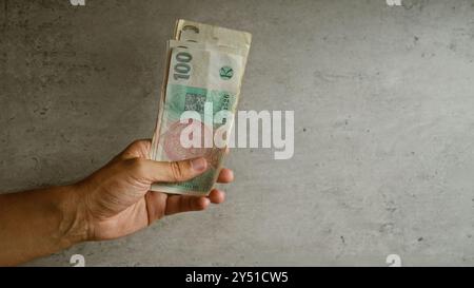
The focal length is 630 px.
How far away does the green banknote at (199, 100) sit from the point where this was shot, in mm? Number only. 561
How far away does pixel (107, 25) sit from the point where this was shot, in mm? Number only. 637
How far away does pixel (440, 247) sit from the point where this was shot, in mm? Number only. 677
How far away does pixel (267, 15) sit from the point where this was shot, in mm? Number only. 649
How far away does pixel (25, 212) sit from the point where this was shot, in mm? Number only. 547
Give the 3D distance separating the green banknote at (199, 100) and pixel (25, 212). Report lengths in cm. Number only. 18
